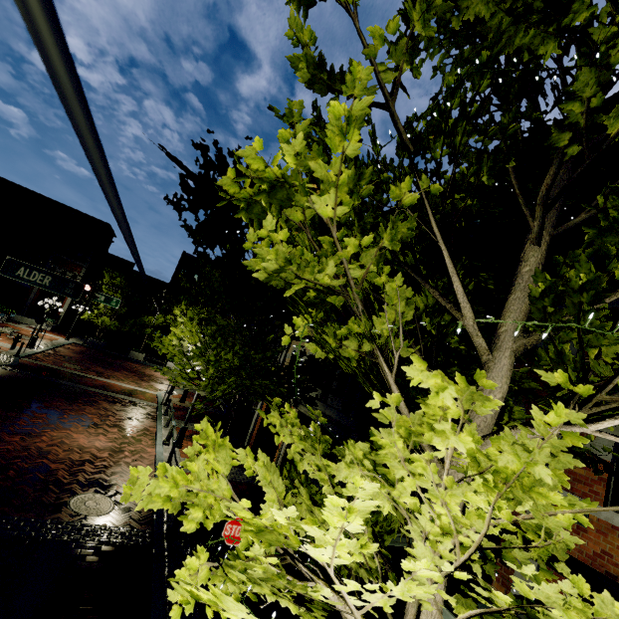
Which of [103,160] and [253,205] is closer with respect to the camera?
[103,160]

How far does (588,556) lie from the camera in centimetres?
468

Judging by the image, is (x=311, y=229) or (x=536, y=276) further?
(x=311, y=229)

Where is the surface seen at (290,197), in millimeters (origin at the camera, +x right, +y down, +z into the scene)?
(-116, -672, 1900)

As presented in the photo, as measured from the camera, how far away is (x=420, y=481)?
2035 mm

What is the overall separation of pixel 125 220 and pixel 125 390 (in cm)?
2195

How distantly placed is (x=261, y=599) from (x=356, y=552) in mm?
7042

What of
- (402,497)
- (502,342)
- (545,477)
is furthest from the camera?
(502,342)

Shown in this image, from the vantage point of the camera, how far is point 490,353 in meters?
2.84

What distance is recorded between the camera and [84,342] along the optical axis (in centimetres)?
2957

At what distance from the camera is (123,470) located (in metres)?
10.0

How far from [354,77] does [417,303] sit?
2.52m

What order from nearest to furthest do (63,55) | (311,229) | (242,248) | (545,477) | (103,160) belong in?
1. (63,55)
2. (103,160)
3. (545,477)
4. (311,229)
5. (242,248)

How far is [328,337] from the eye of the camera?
8.97 feet

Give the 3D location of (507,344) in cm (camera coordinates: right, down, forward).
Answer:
(175, 31, 284)

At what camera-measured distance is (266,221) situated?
6.49ft

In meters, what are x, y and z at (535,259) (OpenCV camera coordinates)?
(2.00, -0.45, 2.83)

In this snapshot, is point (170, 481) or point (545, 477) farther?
point (170, 481)

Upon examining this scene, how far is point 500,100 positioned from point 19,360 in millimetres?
23870

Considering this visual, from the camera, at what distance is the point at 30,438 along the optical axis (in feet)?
32.6

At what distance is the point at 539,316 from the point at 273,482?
2.44m

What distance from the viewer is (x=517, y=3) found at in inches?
93.0

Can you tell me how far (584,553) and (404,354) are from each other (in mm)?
4782
